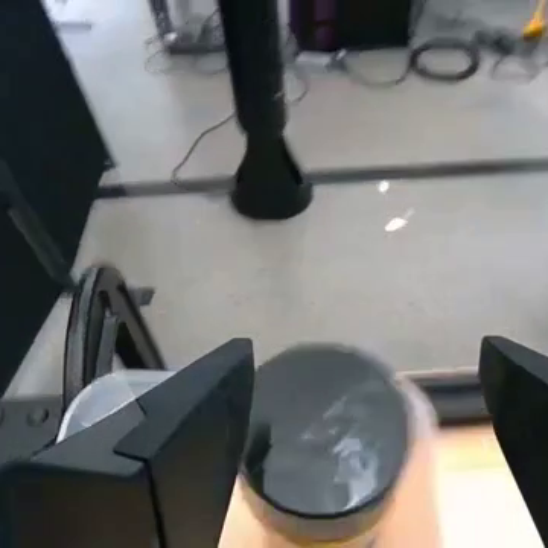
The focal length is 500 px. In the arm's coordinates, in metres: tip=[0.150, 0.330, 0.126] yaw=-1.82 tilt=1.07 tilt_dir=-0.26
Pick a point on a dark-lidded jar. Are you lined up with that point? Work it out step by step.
Dark-lidded jar: pixel (326, 442)
Where the gripper would land if it went straight down: (347, 443)
Offset right in the image ≈ -0.005 m
Offset up in the image ≈ 0.001 m
Image right, in the arm's axes = (cos(yaw), sin(yaw)) = (cos(-1.82), sin(-1.82)) = (-0.247, -0.969)
Image up, in the arm's axes = (-sin(yaw), cos(yaw)) = (0.969, -0.247)
Move = offset right * image right + offset up * image up = -0.005 * (-0.247, -0.969) + 0.001 * (0.969, -0.247) = (0.002, 0.005) m
Target = tip + move = (0.150, 0.330) + (0.002, 0.005) = (0.152, 0.335) m
Distance to move = sqrt(0.002^2 + 0.005^2) = 0.005 m
Lined up (within 0.02 m)? 0.005 < 0.02, so yes
